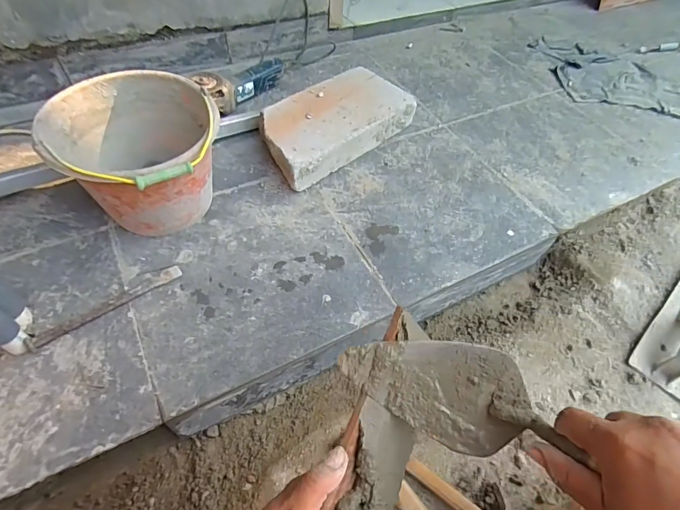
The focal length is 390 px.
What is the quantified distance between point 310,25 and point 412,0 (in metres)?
0.506

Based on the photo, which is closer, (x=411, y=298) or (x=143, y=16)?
(x=411, y=298)

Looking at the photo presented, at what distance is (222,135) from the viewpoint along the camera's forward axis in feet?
2.995

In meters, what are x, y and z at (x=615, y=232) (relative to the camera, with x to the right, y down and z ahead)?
(0.643, -0.052, 0.918)

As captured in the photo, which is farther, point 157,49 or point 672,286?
point 157,49

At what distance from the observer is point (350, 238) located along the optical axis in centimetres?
77.3

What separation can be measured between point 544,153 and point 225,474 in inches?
39.02

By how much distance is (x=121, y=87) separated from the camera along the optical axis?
72.8 cm

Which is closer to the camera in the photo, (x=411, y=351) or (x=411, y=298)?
(x=411, y=351)

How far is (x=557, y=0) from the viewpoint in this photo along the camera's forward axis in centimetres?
160.0

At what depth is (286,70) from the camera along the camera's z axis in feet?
3.660

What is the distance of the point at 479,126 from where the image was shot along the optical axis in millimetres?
1043

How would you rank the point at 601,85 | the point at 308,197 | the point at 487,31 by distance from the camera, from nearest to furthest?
the point at 308,197 → the point at 601,85 → the point at 487,31

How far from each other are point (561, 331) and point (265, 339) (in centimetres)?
57.4

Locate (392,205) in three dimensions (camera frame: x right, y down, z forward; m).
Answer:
(0.111, -0.106, 0.835)

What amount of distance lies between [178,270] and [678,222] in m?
1.126

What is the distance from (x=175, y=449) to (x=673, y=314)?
96.2 cm

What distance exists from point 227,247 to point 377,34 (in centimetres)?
96.1

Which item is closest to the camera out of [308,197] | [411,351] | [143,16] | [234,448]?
[411,351]

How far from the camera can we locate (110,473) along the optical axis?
1.996ft

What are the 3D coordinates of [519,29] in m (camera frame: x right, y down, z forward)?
(0.649, -0.816, 1.421)

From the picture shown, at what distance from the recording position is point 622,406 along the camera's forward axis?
68.6 cm

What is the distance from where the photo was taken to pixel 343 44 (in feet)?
4.055
